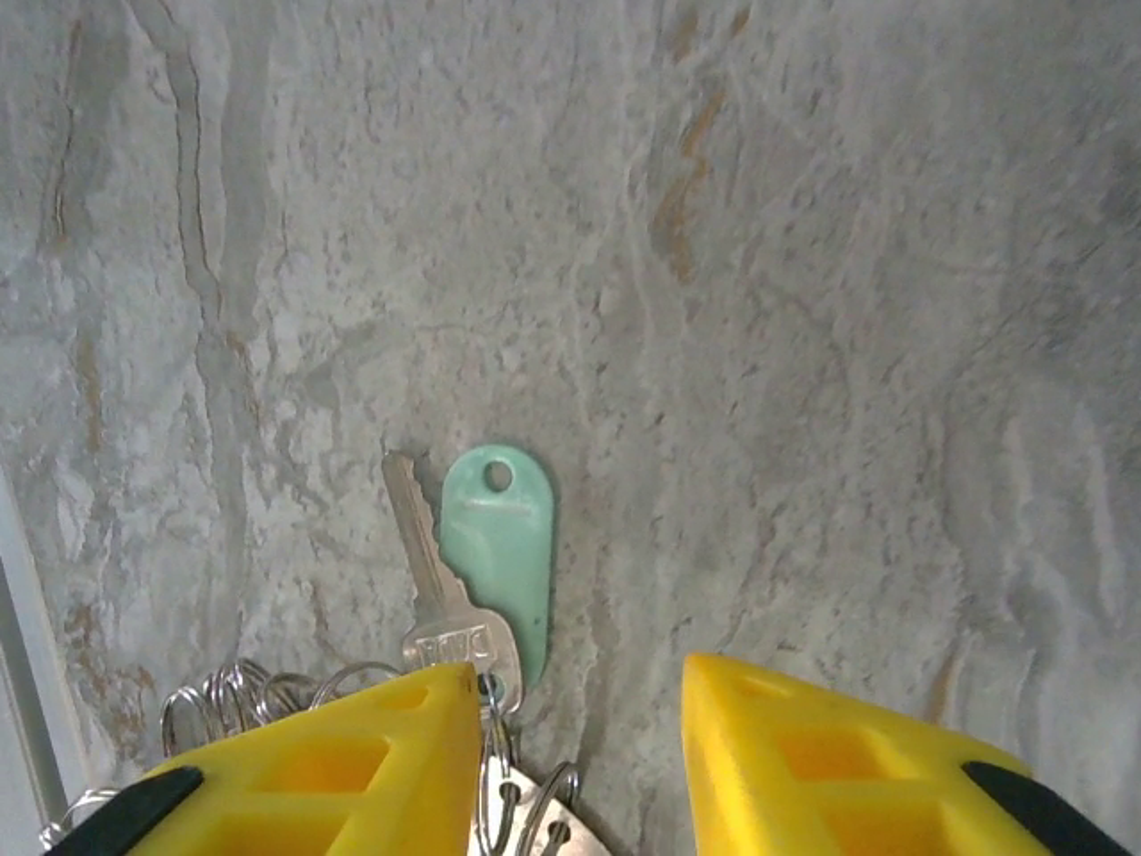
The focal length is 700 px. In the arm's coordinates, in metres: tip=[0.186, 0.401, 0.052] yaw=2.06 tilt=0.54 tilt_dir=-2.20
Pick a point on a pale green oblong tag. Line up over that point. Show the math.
Pale green oblong tag: pixel (500, 553)
Where the gripper would land: (627, 631)
Offset right in the image ≈ -0.024 m
Offset up in the image ≈ 0.014 m
Image right, in the arm's axes = (cos(yaw), sin(yaw)) = (cos(2.06), sin(2.06)) = (-0.470, 0.883)
Image up, in the arm's axes = (-sin(yaw), cos(yaw)) = (-0.883, -0.470)
Move = offset right × image right + offset up × image up = -0.024 × (-0.470, 0.883) + 0.014 × (-0.883, -0.470) = (-0.001, -0.028) m
Goal = tip + move = (0.186, 0.401) + (-0.001, -0.028) = (0.185, 0.373) m
Distance to move = √((-0.001)² + (-0.028)²) = 0.028 m
Lined up before the move (within 0.02 m)? 0.028 ≥ 0.02, so no
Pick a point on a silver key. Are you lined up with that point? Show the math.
Silver key: pixel (425, 566)
Where the gripper would land: (627, 631)
Offset right in the image ≈ -0.040 m
Offset up in the image ≈ 0.011 m
Image right, in the arm's axes = (cos(yaw), sin(yaw)) = (cos(2.06), sin(2.06)) = (-0.470, 0.883)
Image up, in the arm's axes = (-sin(yaw), cos(yaw)) = (-0.883, -0.470)
Move = offset right × image right + offset up × image up = -0.040 × (-0.470, 0.883) + 0.011 × (-0.883, -0.470) = (0.009, -0.040) m
Goal = tip + move = (0.186, 0.401) + (0.009, -0.040) = (0.195, 0.361) m
Distance to move = √(0.009² + (-0.040)²) = 0.041 m
Lined up (within 0.02 m)? 0.041 ≥ 0.02, so no
